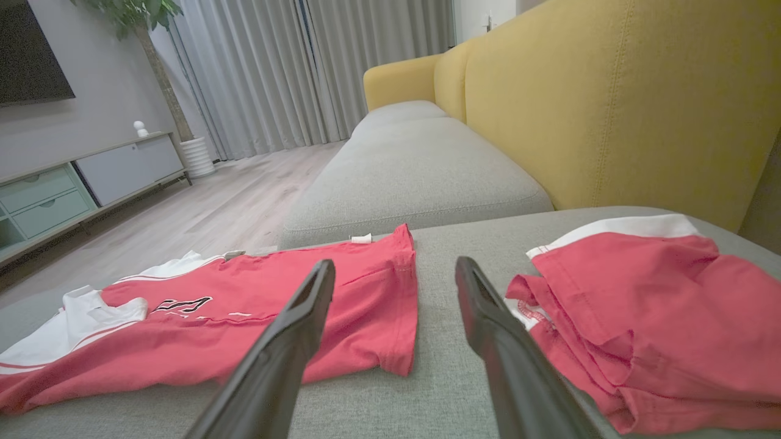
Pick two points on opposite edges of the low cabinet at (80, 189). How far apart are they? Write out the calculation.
Physical size ≈ 35.6 cm
Opposite edges: (66, 160), (93, 216)
Size in the image = √((93 − 66)² + (216 − 160)²) = 62 px
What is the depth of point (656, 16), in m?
0.373
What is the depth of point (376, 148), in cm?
94.3
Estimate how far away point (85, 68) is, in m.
2.152
